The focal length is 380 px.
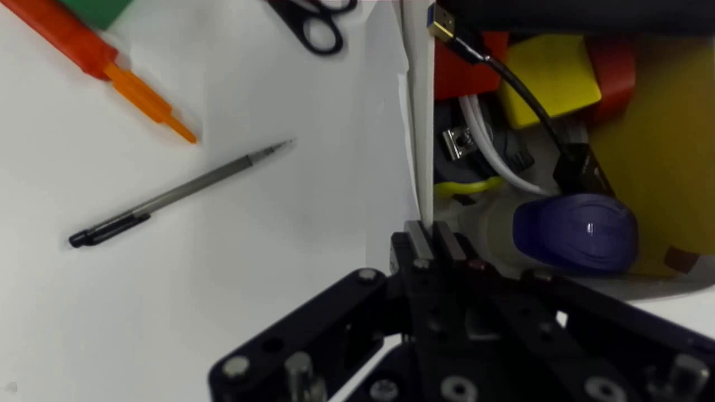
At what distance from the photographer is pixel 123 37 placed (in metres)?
0.231

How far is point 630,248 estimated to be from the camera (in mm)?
214

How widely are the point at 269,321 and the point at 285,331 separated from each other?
202 millimetres

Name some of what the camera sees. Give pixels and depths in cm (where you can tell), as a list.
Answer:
- pen [184,190]: 25.1 cm
- yellow block [551,79]: 23.1 cm
- white box [425,123]
- red block [469,70]
- black USB cable [520,87]

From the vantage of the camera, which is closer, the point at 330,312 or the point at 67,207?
the point at 330,312

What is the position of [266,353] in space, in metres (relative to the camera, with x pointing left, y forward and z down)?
(0.019, 0.087, 0.035)

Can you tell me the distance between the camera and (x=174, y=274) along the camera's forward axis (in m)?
0.261

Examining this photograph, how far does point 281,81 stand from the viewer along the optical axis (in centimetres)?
25.7

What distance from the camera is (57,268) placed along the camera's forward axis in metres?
0.243

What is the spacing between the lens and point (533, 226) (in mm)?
224

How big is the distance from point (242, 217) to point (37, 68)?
145 mm

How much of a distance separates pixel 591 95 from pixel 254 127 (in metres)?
0.213

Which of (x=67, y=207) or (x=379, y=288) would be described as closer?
(x=379, y=288)

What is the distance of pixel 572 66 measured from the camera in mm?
230

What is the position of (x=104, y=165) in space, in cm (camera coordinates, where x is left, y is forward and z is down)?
(15.5, 24.0, -2.2)

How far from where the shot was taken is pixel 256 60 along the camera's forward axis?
0.823ft

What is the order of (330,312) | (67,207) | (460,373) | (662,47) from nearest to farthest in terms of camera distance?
(460,373) → (330,312) → (662,47) → (67,207)

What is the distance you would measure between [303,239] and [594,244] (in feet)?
0.598
